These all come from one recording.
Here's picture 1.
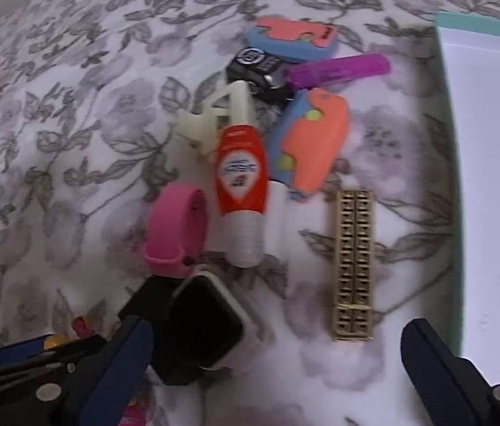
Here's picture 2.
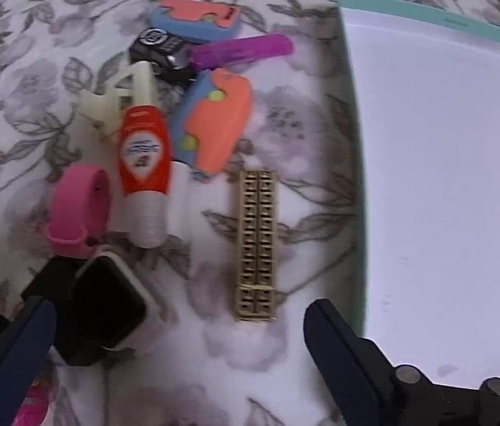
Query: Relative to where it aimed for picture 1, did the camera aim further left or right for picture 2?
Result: right
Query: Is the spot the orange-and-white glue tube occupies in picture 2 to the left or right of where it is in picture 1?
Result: left
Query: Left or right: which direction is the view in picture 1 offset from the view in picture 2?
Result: left
